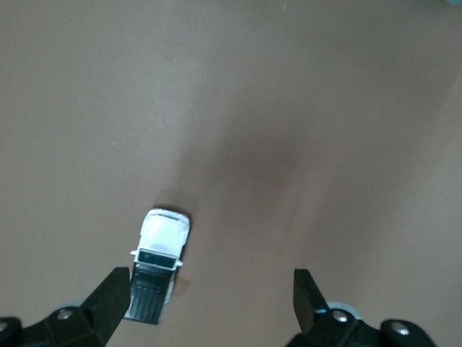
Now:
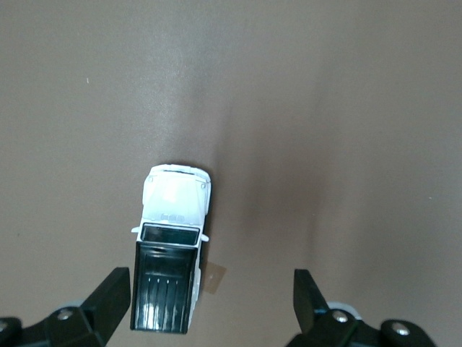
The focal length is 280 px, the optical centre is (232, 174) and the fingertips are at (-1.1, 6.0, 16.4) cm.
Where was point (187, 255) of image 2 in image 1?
[166, 274]
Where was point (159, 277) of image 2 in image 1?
[146, 286]
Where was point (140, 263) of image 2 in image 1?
[134, 276]
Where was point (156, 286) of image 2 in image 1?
[143, 293]
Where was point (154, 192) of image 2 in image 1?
[150, 229]
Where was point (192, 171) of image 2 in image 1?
[177, 217]
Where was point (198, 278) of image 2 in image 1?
[170, 288]
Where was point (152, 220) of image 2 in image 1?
[146, 247]
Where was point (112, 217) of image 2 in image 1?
[115, 237]
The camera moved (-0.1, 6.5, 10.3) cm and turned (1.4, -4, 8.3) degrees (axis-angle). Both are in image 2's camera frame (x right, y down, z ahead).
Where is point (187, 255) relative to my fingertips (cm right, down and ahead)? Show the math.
Same point in image 1: (166, 274)
Lens distortion: small
Without the rotation = (166, 274) rotated by (-1.4, 4, -8.3) degrees = (201, 288)
Shift in y = 288 − 255 = 33 px
Pixels from centre = 288 − 174 = 114 px
Depth = (focal length × move down − pixels from centre × move ahead) ÷ shift = (280 × 6.5 − 114 × 10.3) ÷ 33 = (1820 − 1174.2) ÷ 33 = 645.8 ÷ 33 = 19.6 cm
Right of the camera = (x − centre x) × depth ÷ focal length = (187 − 232) × 19.6 ÷ 280 = -3.2 cm
Down from the camera = (y − centre y) × depth ÷ focal length = (255 − 174) × 19.6 ÷ 280 = 5.7 cm
Offset = (right, down, depth) − fingertips = (-3.2, 5.7, 19.6) − (-1.1, 6.0, 16.4) = (-2.1, -0.3, 3.2) cm
Between the fingers? no
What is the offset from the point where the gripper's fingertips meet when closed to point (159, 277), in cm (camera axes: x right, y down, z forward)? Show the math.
Same point in image 1: (146, 286)
Lens distortion: small
Without the rotation = (146, 286) rotated by (-1.4, 4, -8.3) degrees = (183, 302)
Shift in y = 302 − 277 = 25 px
Pixels from centre = 302 − 174 = 128 px
Depth = (focal length × move down − pixels from centre × move ahead) ÷ shift = (280 × 6.5 − 128 × 10.3) ÷ 25 = (1820 − 1318.4) ÷ 25 = 501.6 ÷ 25 = 20.1 cm
Right of the camera = (x − centre x) × depth ÷ focal length = (159 − 232) × 20.1 ÷ 280 = -5.2 cm
Down from the camera = (y − centre y) × depth ÷ focal length = (277 − 174) × 20.1 ÷ 280 = 7.4 cm
Offset = (right, down, depth) − fingertips = (-5.2, 7.4, 20.1) − (-1.1, 6.0, 16.4) = (-4.1, 1.4, 3.7) cm
Between the fingers? no
